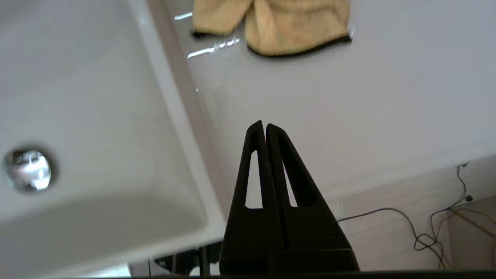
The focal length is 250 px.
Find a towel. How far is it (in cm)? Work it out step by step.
Pixel: (271, 23)
Opposite edges: (193, 28), (348, 28)
Span in the image = 348 - 193 = 155 px
Physical span ≈ 16.2 cm
Distance = focal length × physical span / span in the image = 250 × 16.2 / 155 = 26.1 cm
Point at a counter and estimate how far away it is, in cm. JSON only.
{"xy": [348, 97], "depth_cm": 28.3}
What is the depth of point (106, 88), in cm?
29.7
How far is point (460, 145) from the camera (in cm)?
29.6
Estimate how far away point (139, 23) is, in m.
0.22
